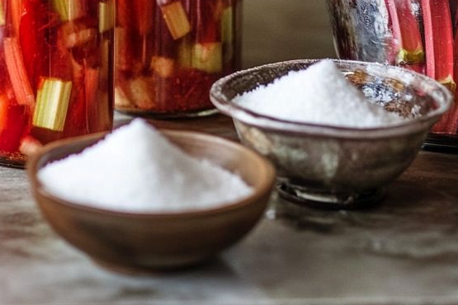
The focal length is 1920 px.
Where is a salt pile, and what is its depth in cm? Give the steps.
Location: (140, 176)
Edge pixels: (43, 168), (250, 188)
Apparent size = sqrt((250 - 43)**2 + (188 - 168)**2) = 208 px
True size ~ 9.3 cm
Depth = focal length * true size / apparent size = 1920 * 9.3 / 208 = 85.8 cm
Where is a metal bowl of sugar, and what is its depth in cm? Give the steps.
Location: (331, 146)
Edge pixels: (237, 133), (441, 117)
Apparent size = sqrt((441 - 237)**2 + (133 - 117)**2) = 205 px
True size ~ 9.6 cm
Depth = focal length * true size / apparent size = 1920 * 9.6 / 205 = 89.9 cm
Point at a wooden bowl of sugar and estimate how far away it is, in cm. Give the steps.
Location: (149, 196)
Edge pixels: (34, 194), (267, 199)
Apparent size = sqrt((267 - 34)**2 + (199 - 194)**2) = 233 px
True size ~ 10.3 cm
Depth = focal length * true size / apparent size = 1920 * 10.3 / 233 = 84.9 cm
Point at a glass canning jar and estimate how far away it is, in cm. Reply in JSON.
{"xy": [30, 2], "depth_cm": 94.9}
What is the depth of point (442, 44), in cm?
98.0
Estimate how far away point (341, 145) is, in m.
0.89
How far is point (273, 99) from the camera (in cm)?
93.0
